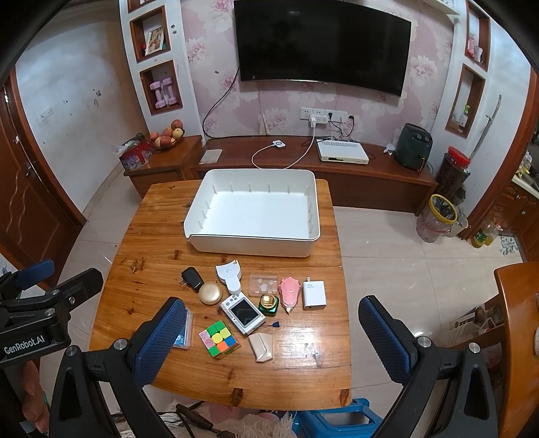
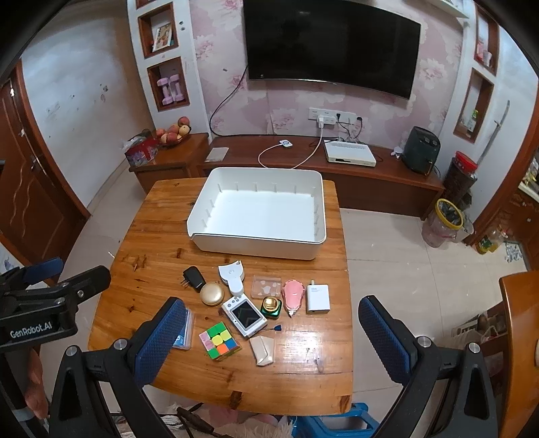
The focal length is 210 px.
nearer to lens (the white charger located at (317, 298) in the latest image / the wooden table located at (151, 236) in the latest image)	white charger
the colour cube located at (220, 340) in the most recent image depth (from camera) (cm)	32.3
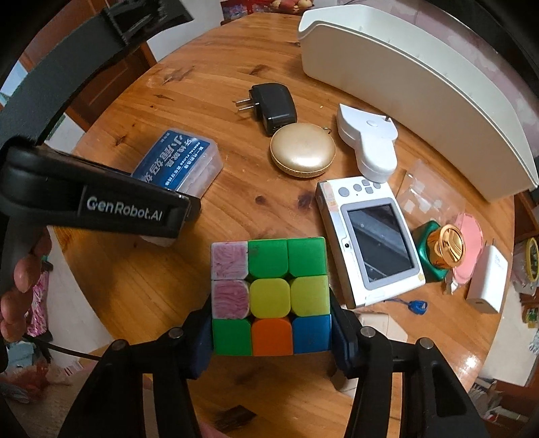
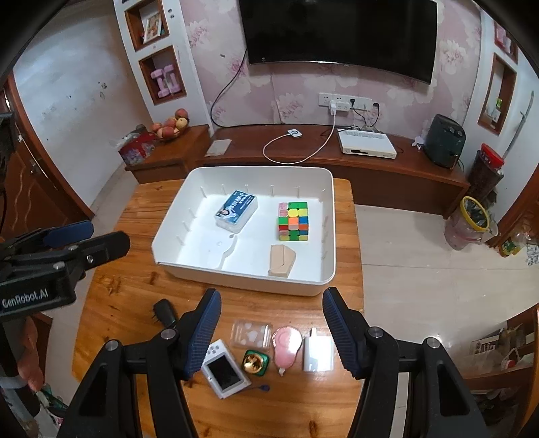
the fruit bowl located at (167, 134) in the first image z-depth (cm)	110.6
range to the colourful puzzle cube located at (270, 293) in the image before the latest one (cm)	8.6
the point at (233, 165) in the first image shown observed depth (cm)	118.9
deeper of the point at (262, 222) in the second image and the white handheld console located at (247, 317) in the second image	point at (262, 222) in the second image
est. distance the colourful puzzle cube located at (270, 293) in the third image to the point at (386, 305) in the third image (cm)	9.9
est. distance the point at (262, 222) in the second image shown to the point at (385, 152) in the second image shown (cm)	126.5
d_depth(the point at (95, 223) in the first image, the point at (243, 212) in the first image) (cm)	90.7
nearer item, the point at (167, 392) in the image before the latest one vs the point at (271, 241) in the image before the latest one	point at (167, 392) in the image before the latest one
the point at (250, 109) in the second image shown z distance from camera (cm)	123.2
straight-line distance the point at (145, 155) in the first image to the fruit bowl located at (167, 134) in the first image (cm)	19.2
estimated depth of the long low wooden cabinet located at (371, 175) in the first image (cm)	114.9
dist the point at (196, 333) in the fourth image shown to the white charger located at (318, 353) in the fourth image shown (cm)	24.2
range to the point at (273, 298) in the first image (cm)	38.6
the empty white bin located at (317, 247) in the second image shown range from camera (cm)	41.9
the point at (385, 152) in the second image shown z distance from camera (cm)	126.8
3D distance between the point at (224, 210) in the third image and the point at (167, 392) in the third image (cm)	13.0
